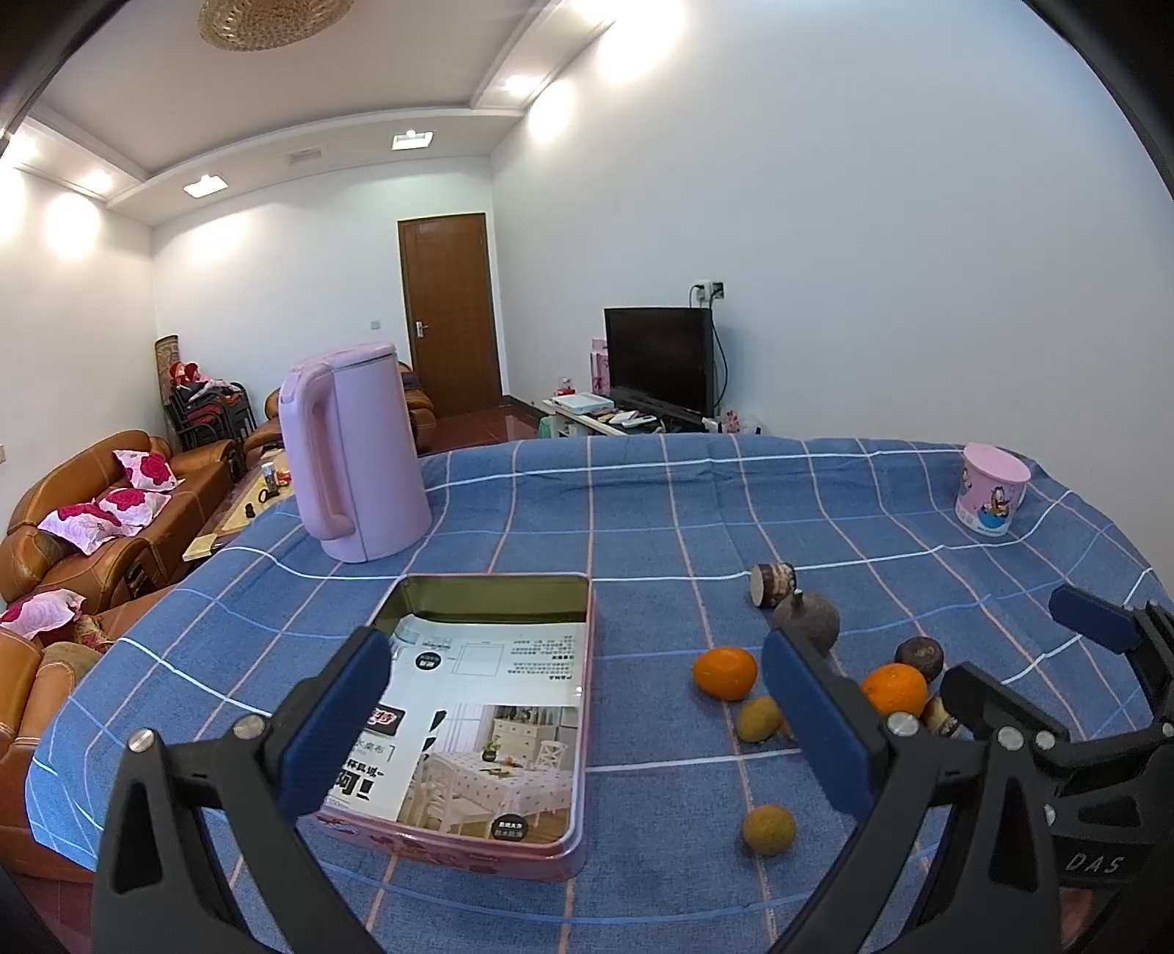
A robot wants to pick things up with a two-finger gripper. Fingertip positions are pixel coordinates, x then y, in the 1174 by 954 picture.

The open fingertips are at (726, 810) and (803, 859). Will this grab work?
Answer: Yes

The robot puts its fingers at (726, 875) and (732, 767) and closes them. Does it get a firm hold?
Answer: No

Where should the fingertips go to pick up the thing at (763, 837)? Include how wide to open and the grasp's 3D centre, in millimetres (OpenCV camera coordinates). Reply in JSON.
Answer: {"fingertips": [[725, 812], [806, 855]], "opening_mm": 49, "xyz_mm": [92, 159, 156]}

